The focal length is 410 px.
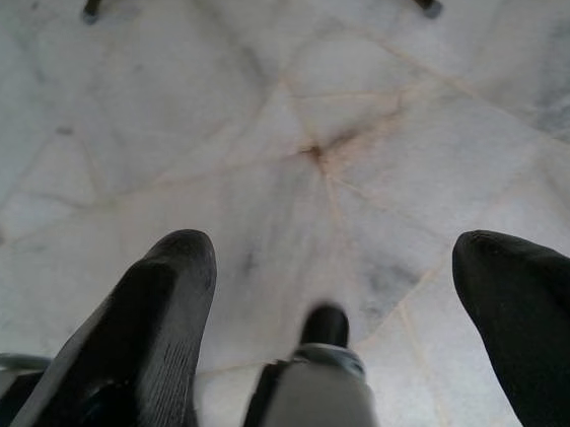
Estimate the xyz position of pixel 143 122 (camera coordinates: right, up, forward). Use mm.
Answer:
(-266, 171, 770)

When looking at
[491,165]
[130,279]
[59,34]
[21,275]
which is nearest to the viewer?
[130,279]

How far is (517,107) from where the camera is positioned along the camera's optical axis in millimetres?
665

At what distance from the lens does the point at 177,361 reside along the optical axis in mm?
73

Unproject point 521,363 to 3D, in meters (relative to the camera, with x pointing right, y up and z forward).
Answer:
(0.043, -0.027, 0.075)

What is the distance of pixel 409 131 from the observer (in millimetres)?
678

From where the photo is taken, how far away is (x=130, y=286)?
0.228ft

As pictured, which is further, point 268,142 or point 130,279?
point 268,142

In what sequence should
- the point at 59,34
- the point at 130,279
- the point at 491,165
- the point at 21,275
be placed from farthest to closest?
the point at 59,34
the point at 21,275
the point at 491,165
the point at 130,279

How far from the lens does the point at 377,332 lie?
0.630 m

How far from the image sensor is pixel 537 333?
0.228ft

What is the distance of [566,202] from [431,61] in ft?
1.007

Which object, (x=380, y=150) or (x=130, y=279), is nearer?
(x=130, y=279)

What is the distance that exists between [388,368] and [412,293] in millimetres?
118

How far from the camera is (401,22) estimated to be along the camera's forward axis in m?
0.710

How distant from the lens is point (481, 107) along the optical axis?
671 millimetres

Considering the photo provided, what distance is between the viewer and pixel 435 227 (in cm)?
64.7

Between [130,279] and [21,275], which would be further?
[21,275]

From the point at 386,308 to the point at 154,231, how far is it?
1.329ft

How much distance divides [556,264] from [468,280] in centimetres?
2.4

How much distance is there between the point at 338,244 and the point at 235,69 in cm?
36.7

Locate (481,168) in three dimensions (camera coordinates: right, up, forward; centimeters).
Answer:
(31.1, 7.0, 65.5)

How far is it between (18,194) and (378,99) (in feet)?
2.323
